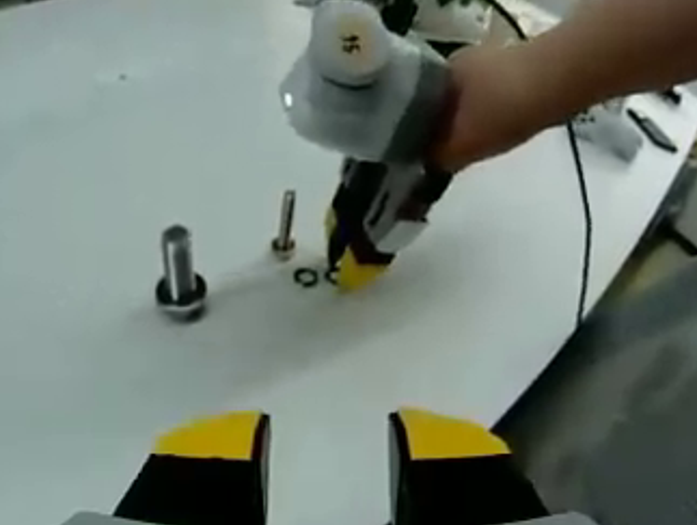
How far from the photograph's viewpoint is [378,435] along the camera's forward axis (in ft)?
0.883

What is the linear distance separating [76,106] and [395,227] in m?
0.436

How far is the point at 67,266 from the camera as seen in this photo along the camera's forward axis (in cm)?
30.4

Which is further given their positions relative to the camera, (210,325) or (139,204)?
(139,204)

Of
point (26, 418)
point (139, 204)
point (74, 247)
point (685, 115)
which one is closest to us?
point (26, 418)

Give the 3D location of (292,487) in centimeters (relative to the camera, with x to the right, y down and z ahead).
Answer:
(-3.0, 12.8, 23.5)

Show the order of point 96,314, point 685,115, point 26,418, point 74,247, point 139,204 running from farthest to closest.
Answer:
point 685,115
point 139,204
point 74,247
point 96,314
point 26,418

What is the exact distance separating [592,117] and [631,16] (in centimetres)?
54.1

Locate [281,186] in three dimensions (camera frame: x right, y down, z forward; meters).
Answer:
(-0.063, -0.071, 0.423)

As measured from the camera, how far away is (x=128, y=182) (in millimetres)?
385

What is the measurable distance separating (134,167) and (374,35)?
308mm

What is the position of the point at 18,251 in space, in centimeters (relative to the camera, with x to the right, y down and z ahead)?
(-26.6, -0.2, 30.0)

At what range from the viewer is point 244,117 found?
1.648ft

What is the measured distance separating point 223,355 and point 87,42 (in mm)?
645

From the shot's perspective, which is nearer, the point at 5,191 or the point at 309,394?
the point at 309,394

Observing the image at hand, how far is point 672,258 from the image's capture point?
6.050ft

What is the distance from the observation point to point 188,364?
0.277m

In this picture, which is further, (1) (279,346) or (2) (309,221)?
(2) (309,221)

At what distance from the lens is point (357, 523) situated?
227 millimetres

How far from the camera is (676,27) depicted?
0.160 m

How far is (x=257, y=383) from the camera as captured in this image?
10.96 inches

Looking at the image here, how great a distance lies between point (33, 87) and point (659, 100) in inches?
58.77

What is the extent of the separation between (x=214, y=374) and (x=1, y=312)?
0.168 metres
